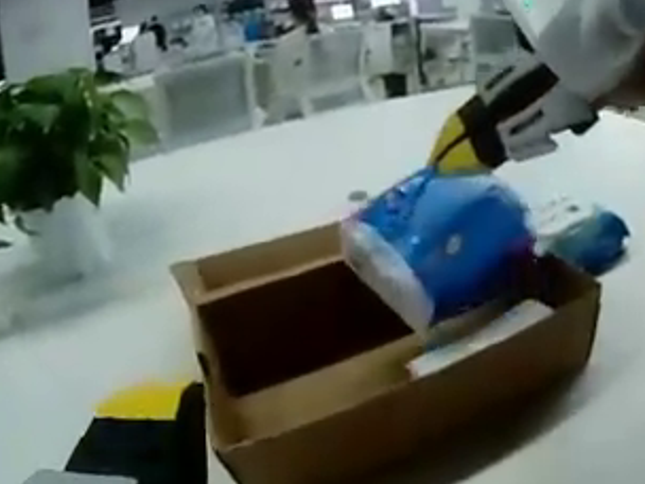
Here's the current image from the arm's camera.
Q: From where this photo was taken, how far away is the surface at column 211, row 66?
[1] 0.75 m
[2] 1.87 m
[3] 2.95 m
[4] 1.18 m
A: 2
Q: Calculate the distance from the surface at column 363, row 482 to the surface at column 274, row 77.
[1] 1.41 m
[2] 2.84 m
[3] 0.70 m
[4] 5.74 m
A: 2
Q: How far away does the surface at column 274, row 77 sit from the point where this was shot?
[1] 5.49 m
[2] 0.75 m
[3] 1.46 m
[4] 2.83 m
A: 4
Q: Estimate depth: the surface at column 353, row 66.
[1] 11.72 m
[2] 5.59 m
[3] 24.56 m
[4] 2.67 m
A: 4
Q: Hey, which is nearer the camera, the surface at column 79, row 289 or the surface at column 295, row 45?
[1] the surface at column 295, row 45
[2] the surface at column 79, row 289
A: 2
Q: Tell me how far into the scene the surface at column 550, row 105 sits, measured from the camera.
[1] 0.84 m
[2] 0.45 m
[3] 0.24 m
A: 3
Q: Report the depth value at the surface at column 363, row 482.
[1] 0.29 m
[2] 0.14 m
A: 1
